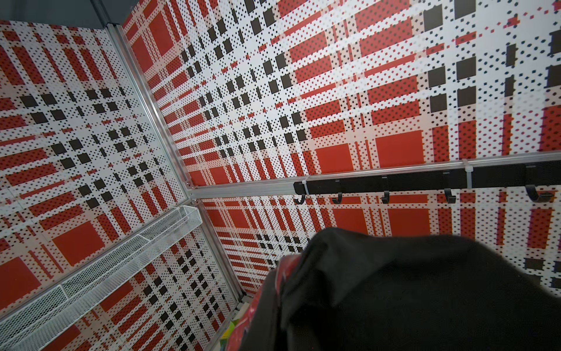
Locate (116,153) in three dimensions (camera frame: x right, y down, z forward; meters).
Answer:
(-0.463, -0.048, 0.543)

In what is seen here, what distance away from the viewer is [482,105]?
10.40 inches

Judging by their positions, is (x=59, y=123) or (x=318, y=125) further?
(x=59, y=123)

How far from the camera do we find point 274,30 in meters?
0.351

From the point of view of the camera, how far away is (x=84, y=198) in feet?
1.593

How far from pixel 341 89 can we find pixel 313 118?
0.071m

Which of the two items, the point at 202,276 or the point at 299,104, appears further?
the point at 202,276

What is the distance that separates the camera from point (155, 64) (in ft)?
1.768

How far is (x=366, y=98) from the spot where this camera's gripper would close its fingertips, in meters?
0.316

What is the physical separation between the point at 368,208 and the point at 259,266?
1.527 ft

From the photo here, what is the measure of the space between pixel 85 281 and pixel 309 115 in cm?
61.2

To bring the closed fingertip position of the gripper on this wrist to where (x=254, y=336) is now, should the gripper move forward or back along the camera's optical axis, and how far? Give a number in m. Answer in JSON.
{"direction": "back", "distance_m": 0.034}

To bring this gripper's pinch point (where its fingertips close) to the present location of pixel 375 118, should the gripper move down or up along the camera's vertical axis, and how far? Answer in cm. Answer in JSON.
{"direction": "up", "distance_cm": 13.4}

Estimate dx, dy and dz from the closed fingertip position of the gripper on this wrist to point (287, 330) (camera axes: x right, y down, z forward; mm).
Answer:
(2, -4, -32)

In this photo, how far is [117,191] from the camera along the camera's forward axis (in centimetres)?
53.8

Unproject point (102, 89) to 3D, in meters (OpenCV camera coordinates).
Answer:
(-0.489, -0.208, 0.528)

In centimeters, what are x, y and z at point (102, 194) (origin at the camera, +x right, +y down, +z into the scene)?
(-47.4, 5.7, 51.4)

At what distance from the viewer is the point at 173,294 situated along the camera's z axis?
2.082 ft

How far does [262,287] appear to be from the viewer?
0.085 meters

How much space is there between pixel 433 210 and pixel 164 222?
682mm

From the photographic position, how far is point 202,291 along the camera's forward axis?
28.24 inches

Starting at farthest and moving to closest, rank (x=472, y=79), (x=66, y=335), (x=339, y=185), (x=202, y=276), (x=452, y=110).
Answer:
(x=202, y=276), (x=66, y=335), (x=339, y=185), (x=452, y=110), (x=472, y=79)

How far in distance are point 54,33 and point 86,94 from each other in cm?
13.1

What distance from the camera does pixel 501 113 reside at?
0.849ft

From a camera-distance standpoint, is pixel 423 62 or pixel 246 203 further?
pixel 246 203

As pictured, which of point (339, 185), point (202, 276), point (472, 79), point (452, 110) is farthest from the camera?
point (202, 276)

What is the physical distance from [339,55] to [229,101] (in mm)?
263
